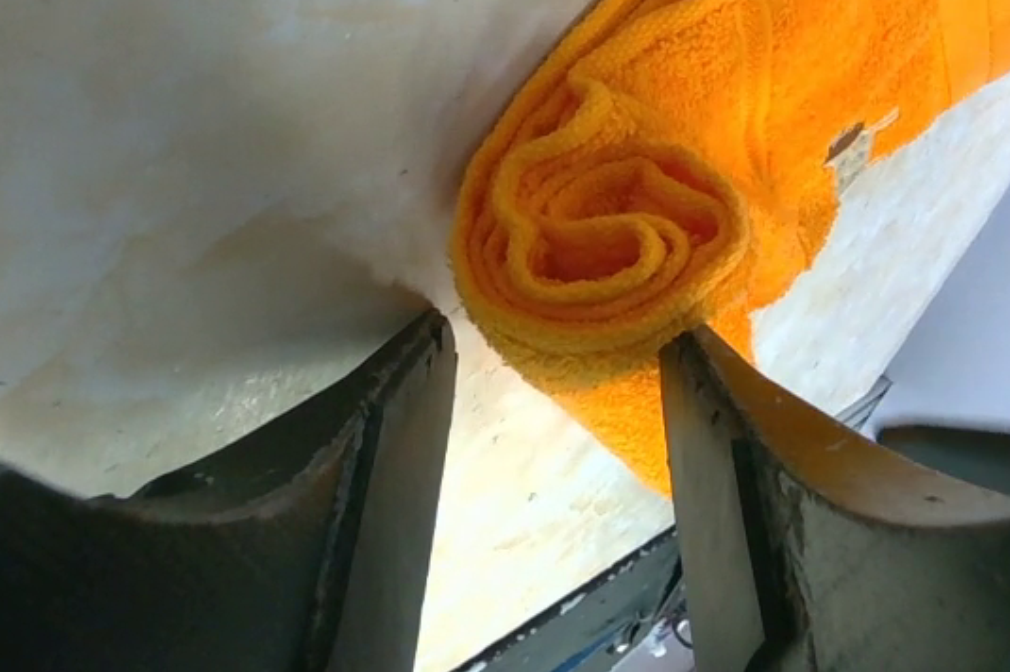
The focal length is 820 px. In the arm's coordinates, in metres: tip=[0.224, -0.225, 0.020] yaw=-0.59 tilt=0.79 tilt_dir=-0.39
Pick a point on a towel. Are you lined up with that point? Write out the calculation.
Towel: at (822, 8)
Going straight down, the gripper lands at: (494, 284)
Error right in the picture ≈ 0.075 m
Error up in the picture ≈ 0.038 m
Picture right, in the arm's axes = (cos(yaw), sin(yaw)) = (cos(-0.59), sin(-0.59)) = (0.831, -0.556)
Picture up, in the arm's axes = (-sin(yaw), cos(yaw)) = (0.556, 0.831)
Move = error right · picture right + error up · picture up = 0.075 · (0.831, -0.556) + 0.038 · (0.556, 0.831) = (0.083, -0.010) m
New position = tip + move = (0.224, -0.225) + (0.083, -0.010) = (0.307, -0.235) m
Distance to move = √(0.083² + (-0.010)²) = 0.084 m
Lined up (within 0.02 m)? 0.084 ≥ 0.02, so no
